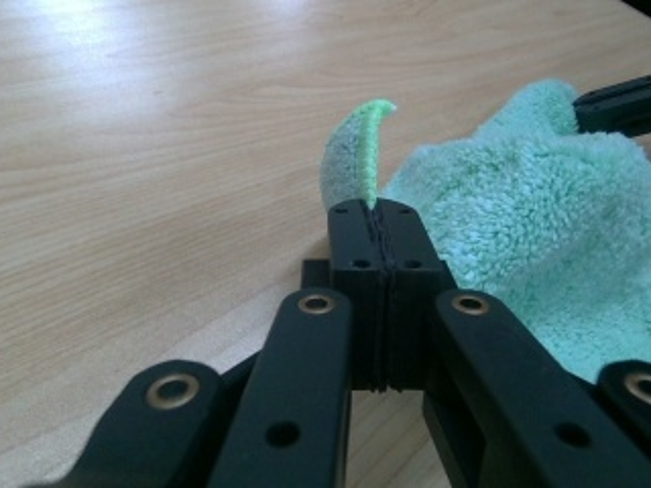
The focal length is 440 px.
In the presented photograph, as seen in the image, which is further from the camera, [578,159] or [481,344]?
[578,159]

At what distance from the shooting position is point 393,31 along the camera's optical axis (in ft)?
0.99

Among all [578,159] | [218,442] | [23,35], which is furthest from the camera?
[23,35]

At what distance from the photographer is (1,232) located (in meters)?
0.16

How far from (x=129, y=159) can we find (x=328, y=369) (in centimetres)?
16.3

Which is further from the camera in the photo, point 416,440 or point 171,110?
point 171,110

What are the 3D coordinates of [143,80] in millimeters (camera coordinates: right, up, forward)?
(-91, 82, 222)

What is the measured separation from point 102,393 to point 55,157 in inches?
4.11

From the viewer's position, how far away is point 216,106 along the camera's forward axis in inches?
8.70

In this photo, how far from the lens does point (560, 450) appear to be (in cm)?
4.7

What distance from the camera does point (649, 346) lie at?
14.5 cm

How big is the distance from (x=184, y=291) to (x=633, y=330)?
15.6 cm

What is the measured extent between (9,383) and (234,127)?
5.40 inches

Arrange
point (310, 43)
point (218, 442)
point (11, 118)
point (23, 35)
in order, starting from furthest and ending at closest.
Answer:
point (310, 43) → point (23, 35) → point (11, 118) → point (218, 442)

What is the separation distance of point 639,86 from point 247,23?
228mm

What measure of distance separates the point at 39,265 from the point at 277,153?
0.349ft

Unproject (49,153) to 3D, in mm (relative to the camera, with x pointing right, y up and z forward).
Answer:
(-114, 38, 184)

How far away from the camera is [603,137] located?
164mm

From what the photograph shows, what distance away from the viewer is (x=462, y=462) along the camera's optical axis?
0.217 ft

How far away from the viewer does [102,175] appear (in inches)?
7.16

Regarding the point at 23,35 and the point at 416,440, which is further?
the point at 23,35

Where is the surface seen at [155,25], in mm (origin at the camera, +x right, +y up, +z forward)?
(-97, 126, 254)

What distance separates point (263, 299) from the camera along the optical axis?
0.530ft
